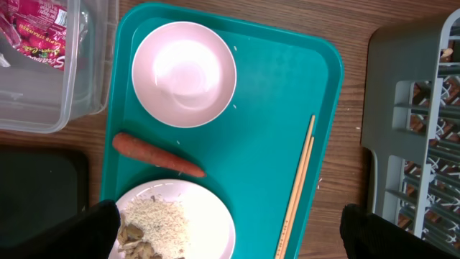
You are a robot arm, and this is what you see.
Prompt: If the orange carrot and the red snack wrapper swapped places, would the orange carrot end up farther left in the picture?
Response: Yes.

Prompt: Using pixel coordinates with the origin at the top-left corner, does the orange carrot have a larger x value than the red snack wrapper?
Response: Yes.

